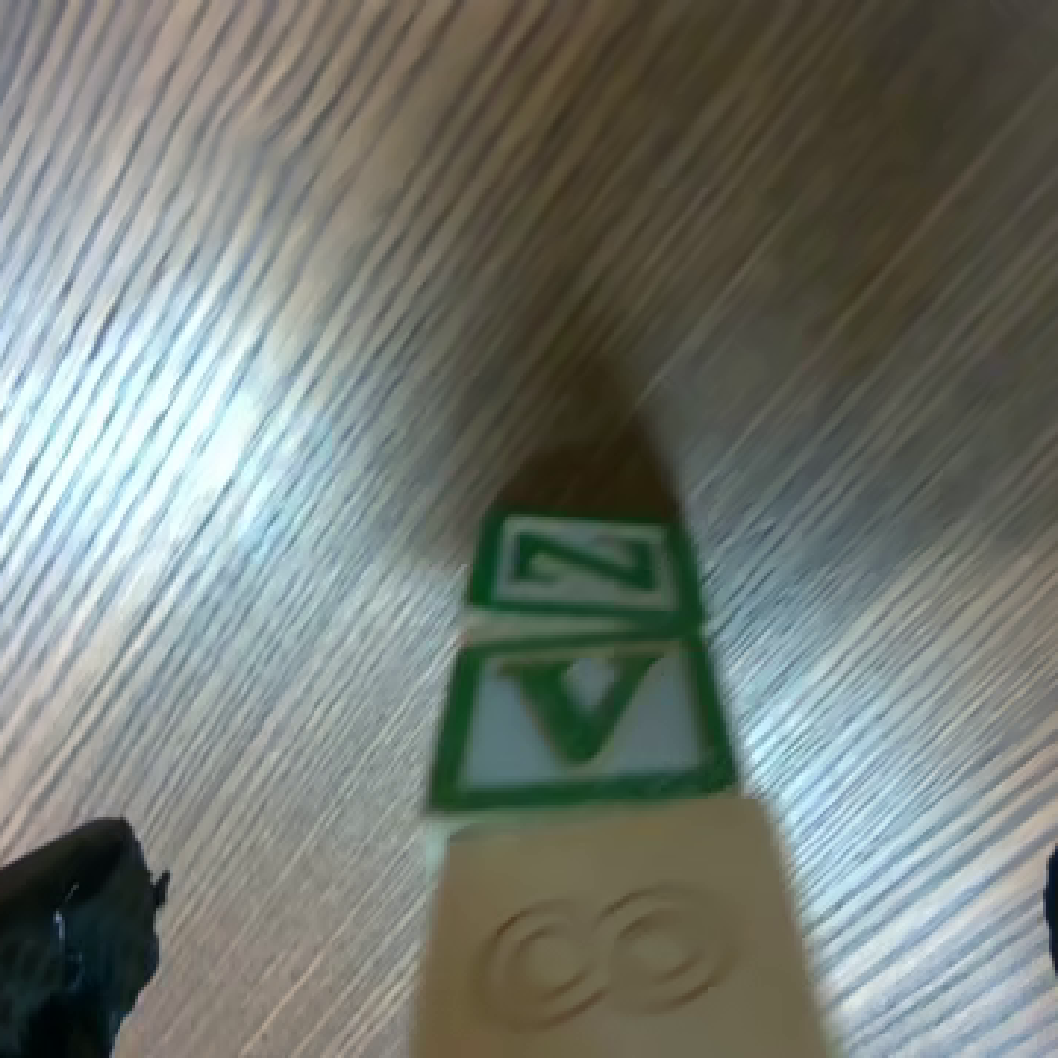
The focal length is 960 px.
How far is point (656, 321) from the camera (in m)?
0.128
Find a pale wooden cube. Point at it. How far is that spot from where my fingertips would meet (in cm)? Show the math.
Where the fingertips would meet: at (605, 869), depth: about 9.5 cm
Pale wooden cube: at (618, 950), depth: about 7.1 cm
Forward = object depth - fingertip depth = 7.1 - 9.5 = -2.4 cm
Right of the fingertips: about 0.1 cm
Down from the fingertips: about -0.2 cm
Total distance = sqrt(forward^2 + right^2 + down^2) = sqrt((-2.4)^2 + 0.1^2 + (-0.2)^2) = 2.4 cm
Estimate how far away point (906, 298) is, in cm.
12.8
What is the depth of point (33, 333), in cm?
12.7
